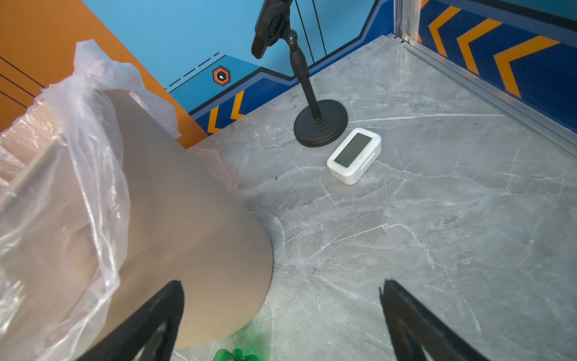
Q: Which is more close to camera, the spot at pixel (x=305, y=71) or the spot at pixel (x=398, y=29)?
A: the spot at pixel (x=305, y=71)
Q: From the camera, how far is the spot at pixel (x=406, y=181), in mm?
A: about 304 mm
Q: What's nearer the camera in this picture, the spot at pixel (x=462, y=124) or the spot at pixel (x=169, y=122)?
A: the spot at pixel (x=169, y=122)
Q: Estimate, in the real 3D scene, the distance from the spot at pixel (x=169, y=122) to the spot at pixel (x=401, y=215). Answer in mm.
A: about 315 mm
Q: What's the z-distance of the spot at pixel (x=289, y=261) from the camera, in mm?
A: about 316 mm
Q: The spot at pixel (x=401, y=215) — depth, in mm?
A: about 284 mm
